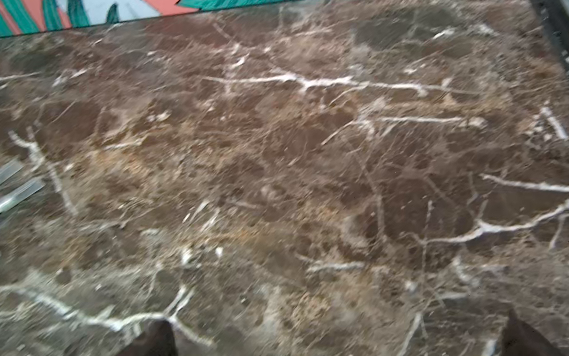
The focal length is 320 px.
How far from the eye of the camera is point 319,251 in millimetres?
286

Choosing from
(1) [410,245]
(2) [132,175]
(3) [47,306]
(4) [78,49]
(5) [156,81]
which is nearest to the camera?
(1) [410,245]

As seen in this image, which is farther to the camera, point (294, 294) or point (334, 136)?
point (334, 136)

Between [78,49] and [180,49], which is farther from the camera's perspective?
[78,49]

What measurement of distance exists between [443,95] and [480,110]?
3.9 cm

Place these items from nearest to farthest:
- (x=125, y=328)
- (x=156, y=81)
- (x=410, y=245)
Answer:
1. (x=410, y=245)
2. (x=125, y=328)
3. (x=156, y=81)

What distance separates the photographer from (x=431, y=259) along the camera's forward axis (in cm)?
25.8

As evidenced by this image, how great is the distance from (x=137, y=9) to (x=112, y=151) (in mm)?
249

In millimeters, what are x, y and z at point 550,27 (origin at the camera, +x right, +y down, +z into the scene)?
(318, -167, 327)

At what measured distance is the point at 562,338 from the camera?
21.2 cm

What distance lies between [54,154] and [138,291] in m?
0.203

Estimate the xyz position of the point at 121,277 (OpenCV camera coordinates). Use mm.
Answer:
(-142, 81, 326)

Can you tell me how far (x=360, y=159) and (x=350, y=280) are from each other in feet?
0.352

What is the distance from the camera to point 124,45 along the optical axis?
47.3 centimetres

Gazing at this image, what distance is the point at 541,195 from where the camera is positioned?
0.827 ft

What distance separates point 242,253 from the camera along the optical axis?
0.304 metres

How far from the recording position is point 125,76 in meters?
0.444

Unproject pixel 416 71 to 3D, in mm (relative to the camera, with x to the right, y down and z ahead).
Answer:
(151, -112, 338)

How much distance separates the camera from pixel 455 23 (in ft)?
1.162

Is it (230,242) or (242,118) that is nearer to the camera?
(230,242)

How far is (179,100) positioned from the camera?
40.5 centimetres

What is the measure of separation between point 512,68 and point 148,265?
41.0 cm

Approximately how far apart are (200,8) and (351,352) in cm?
48.2
